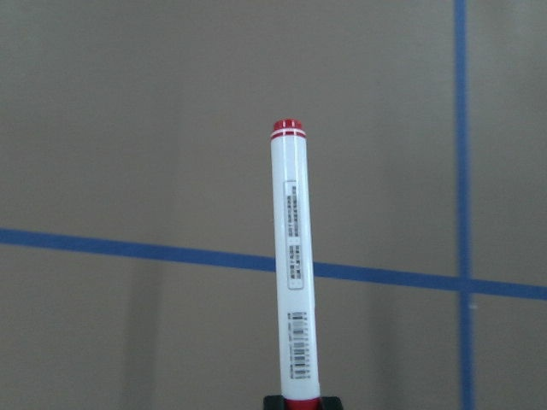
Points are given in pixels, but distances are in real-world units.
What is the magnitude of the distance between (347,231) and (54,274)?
0.198m

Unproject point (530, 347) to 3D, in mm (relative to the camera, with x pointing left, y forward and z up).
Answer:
(-164, 307, -105)

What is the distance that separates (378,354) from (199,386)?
122mm

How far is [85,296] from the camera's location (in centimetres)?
27.2

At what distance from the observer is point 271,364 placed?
281 millimetres

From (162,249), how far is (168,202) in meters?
0.033

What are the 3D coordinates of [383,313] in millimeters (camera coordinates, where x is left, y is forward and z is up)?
(-53, 297, -77)

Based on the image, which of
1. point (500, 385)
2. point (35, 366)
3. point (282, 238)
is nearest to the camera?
point (282, 238)

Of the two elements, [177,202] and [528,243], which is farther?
[528,243]

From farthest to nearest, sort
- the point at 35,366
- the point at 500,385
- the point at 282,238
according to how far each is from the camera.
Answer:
1. the point at 500,385
2. the point at 35,366
3. the point at 282,238

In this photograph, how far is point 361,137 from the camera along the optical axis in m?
0.315

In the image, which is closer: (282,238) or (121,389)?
(282,238)

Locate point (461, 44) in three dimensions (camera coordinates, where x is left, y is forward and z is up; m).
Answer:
(-0.124, 0.339, 0.130)

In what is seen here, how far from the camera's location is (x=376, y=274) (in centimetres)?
30.0

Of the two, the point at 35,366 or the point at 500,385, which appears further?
the point at 500,385

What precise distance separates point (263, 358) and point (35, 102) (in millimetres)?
236

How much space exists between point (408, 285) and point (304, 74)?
0.572ft

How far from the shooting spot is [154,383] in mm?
270

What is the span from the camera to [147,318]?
0.904 ft

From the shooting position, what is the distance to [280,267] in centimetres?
14.0

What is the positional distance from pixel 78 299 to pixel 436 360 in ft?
0.812

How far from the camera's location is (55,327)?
26.7cm

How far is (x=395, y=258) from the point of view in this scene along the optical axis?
0.998 feet
